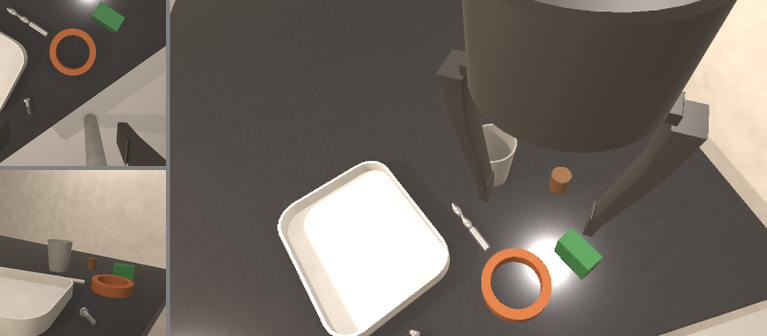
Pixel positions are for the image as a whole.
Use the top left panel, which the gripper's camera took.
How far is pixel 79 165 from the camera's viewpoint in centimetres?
130.9

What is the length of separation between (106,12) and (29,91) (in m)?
0.255

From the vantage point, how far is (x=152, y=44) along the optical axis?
1.375 feet

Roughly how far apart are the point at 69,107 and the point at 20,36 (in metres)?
0.205

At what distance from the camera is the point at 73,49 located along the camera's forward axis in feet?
1.375

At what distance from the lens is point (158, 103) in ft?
3.985

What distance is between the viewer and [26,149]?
127.5cm

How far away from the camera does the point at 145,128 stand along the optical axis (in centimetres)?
125.2

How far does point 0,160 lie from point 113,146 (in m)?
0.947

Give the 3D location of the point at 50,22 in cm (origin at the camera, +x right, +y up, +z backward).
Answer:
(-7.3, 13.8, -40.5)

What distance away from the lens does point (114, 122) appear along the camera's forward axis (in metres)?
1.240

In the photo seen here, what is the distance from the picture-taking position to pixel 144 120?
124.0 cm

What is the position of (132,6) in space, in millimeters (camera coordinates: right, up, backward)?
(112, 171, -401)

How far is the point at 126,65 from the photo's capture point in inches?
16.89

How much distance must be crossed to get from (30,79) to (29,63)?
3.8 cm

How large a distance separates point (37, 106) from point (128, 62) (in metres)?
0.251

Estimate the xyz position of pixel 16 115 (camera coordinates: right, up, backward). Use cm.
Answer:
(-16.9, -8.2, -45.2)
